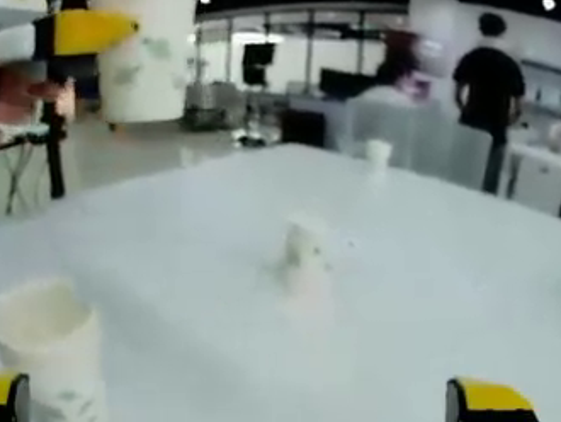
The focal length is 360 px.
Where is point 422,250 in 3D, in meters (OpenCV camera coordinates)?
(0.232, 0.063, 0.552)

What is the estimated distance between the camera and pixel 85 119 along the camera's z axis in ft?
19.10

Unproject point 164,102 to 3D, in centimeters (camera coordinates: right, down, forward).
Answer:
(-6.8, -6.6, 20.1)

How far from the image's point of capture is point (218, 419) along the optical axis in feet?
0.78

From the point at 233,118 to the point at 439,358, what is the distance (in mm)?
6061

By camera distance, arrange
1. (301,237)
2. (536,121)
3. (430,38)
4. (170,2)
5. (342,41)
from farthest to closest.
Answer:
(342,41)
(536,121)
(430,38)
(301,237)
(170,2)

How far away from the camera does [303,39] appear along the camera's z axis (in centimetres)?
575.1

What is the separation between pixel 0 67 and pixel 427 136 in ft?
4.28

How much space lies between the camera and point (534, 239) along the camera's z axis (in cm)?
64.7

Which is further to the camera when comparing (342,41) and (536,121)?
(342,41)

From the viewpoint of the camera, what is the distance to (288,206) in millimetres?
677

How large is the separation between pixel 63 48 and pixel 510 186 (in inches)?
111.69

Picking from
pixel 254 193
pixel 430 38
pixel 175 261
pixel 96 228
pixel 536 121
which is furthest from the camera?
pixel 536 121

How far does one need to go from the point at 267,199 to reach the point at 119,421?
0.53m

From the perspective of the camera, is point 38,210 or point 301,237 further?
point 38,210

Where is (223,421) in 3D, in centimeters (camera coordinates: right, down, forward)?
(-3.9, 15.8, 23.6)

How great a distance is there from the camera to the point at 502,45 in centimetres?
185.8

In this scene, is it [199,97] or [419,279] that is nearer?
[419,279]

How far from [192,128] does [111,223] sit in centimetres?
554.6

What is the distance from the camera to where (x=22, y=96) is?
21.9cm

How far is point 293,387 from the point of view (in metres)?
0.28

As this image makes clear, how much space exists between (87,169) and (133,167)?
1.819ft

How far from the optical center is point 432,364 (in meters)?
0.31
